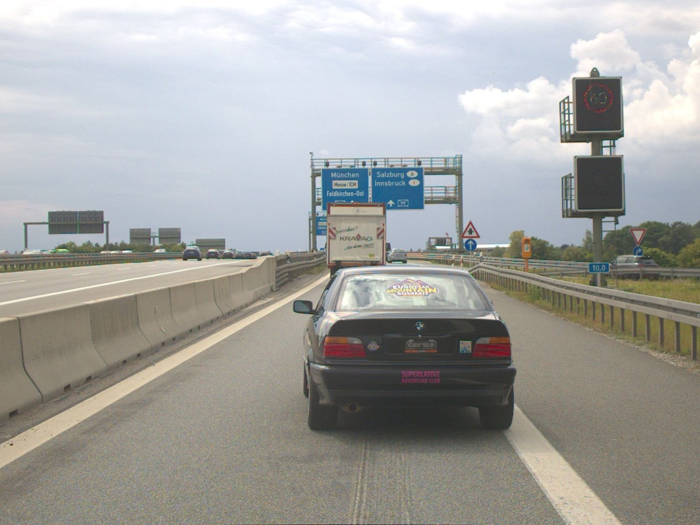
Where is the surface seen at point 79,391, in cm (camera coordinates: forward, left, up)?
(1525, 275, -131)

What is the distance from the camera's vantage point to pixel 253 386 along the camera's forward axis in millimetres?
16421

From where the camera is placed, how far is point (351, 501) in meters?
8.97

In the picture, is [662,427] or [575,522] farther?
[662,427]

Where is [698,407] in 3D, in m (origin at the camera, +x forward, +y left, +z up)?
(14.42, -3.34, -1.38)

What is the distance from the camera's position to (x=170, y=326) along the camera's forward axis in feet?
74.1

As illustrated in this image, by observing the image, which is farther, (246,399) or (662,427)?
(246,399)

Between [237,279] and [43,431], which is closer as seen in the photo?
[43,431]

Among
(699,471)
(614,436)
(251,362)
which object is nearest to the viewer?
(699,471)

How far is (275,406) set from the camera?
560 inches

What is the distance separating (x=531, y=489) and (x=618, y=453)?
1.95 metres

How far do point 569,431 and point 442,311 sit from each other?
5.36 feet

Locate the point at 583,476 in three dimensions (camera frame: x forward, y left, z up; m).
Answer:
(10.04, -1.56, -1.42)

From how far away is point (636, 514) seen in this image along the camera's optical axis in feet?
28.1

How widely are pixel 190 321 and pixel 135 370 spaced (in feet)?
21.7

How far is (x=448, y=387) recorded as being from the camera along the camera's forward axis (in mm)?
10958

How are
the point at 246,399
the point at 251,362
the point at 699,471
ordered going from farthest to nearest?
the point at 251,362, the point at 246,399, the point at 699,471

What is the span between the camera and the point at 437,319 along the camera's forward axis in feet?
36.5

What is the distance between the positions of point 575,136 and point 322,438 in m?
35.0

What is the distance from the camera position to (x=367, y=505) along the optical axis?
347 inches

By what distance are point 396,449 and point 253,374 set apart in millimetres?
6569

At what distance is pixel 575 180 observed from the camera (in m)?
45.4

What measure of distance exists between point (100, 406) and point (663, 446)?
17.8 ft
